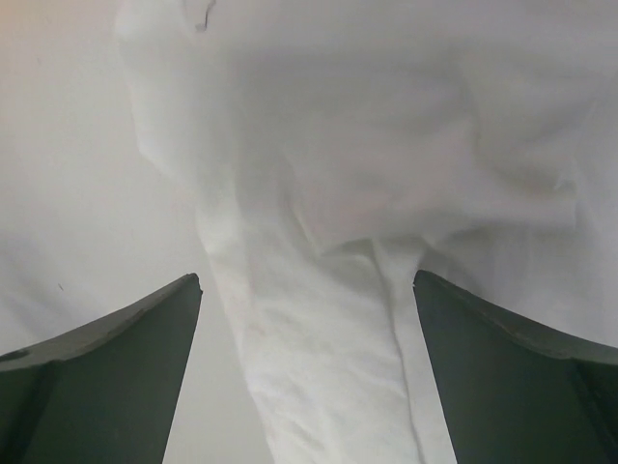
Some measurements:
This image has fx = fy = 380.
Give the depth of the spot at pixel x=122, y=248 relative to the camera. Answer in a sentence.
I'd estimate 9.1 inches.
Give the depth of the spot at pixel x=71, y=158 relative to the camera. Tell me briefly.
8.5 inches.
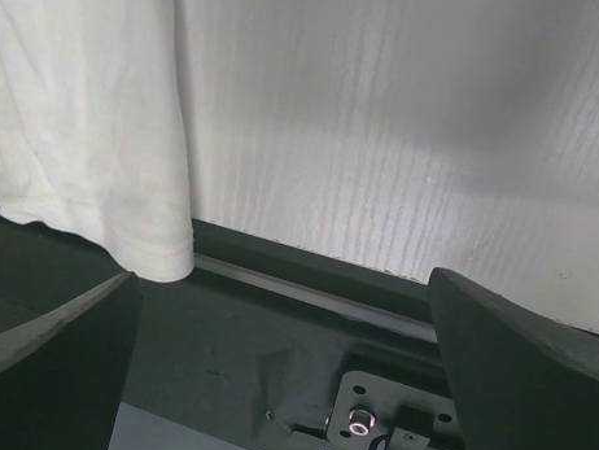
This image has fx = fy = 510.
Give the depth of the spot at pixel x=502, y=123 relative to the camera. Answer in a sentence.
I'd estimate 6.0 inches.
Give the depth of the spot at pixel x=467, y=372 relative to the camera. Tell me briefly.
4.7 inches.
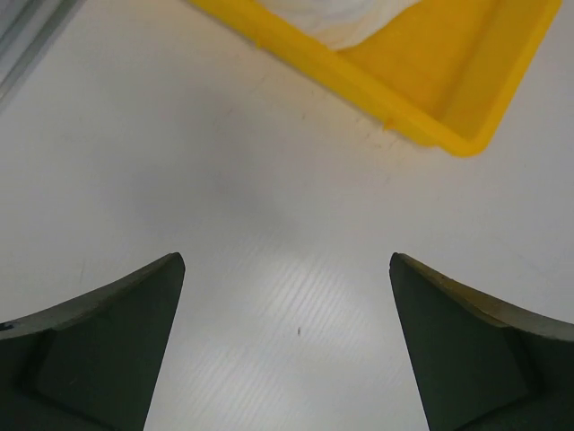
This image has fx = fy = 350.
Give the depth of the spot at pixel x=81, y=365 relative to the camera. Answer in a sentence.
I'd estimate 3.1 inches.
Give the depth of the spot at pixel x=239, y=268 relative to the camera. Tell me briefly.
11.5 inches.
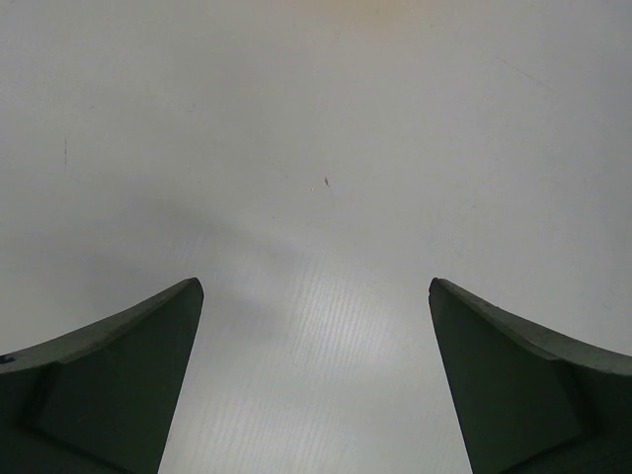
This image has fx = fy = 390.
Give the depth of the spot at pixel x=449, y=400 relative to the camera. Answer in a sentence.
I'd estimate 12.4 inches.
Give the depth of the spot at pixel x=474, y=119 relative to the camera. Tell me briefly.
13.3 inches.
